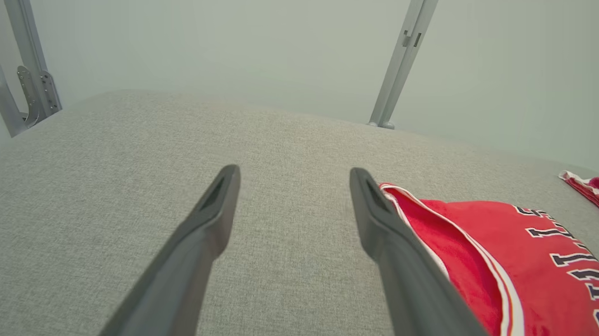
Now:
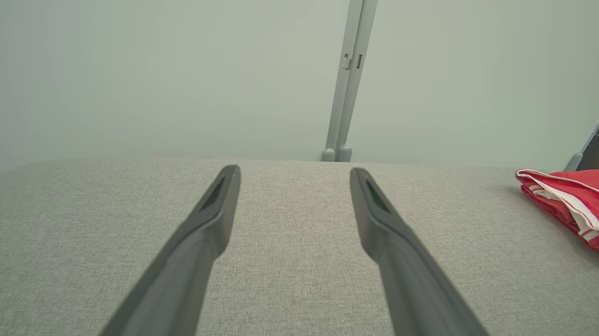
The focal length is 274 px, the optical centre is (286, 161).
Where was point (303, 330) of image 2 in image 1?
[353, 227]
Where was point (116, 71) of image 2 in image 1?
[191, 22]
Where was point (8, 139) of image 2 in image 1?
[89, 72]
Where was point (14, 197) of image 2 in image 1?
[117, 107]
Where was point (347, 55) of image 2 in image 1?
[407, 32]
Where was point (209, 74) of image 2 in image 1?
[273, 35]
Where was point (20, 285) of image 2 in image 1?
[134, 163]
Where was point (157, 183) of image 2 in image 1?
[231, 114]
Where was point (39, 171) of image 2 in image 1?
[133, 92]
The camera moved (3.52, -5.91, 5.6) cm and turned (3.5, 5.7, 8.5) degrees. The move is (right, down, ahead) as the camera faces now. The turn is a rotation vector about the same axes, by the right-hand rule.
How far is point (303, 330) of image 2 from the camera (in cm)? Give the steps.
In image 1: (353, 227)
Lens distortion: small
Without the rotation = (353, 227) rotated by (-3.5, -5.7, -8.5) degrees = (336, 235)
Parallax in y = 235 − 330 = -95 px
Pixels from centre = 235 − 161 = 74 px
Depth = (focal length × move down − pixels from centre × move ahead) ÷ parallax = (274 × (-5.91) − 74 × 5.6) ÷ (-95) = (-1619.34 − 414.4) ÷ (-95) = -2033.74 ÷ (-95) = 21.4 cm
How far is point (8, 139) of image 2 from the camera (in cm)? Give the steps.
In image 1: (89, 72)
Lens distortion: too large to triangulate
Depth by eye ≈ 62.8 cm
